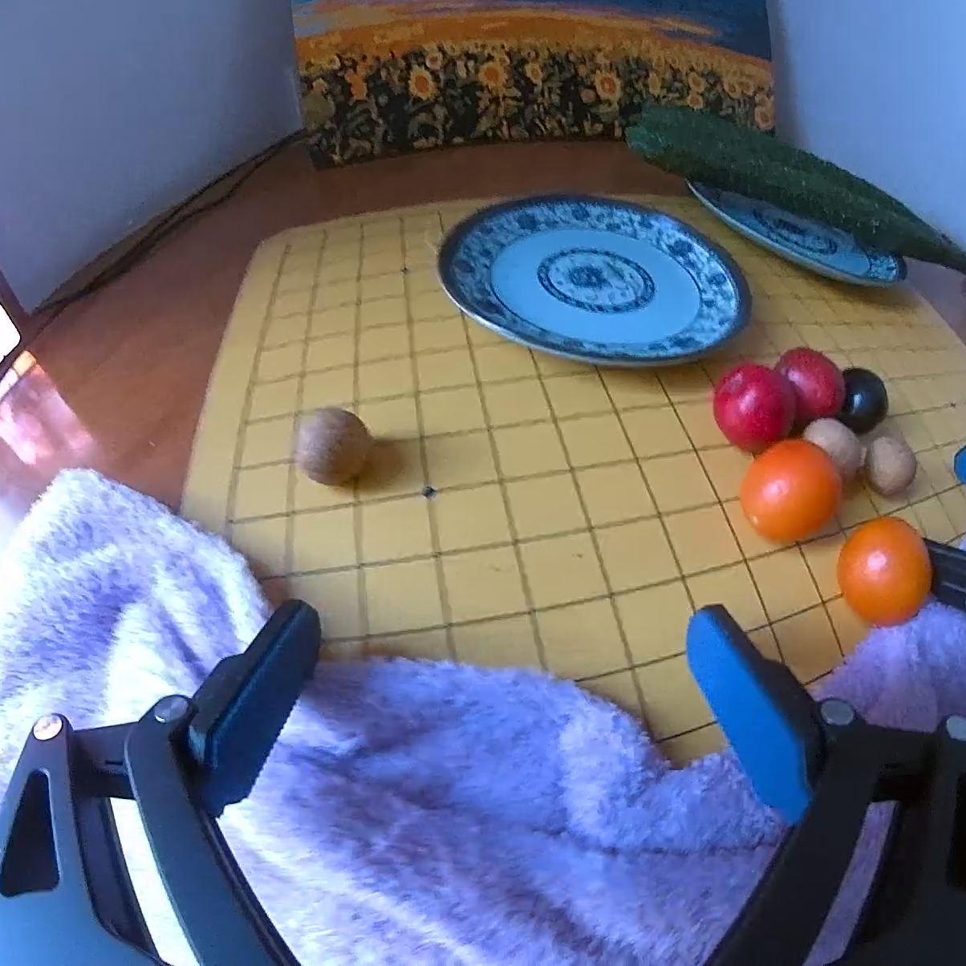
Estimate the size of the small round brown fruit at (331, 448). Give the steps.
Physical size ≈ 2.4 cm
Endpoints: (323, 483), (342, 409)
Apparent size = √((342 − 323)² + (483 − 409)²) = 76 px
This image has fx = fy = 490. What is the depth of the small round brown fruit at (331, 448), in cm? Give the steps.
Distance from the camera = focal length × physical size ÷ apparent size = 490 × 2.4 ÷ 76 = 15.5 cm
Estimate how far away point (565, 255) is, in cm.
23.3
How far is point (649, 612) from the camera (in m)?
0.13
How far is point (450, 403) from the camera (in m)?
0.18
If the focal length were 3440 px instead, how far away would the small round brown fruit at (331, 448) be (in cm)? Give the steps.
Distance from the camera = focal length × physical size ÷ apparent size = 3440 × 2.4 ÷ 76 = 108.6 cm
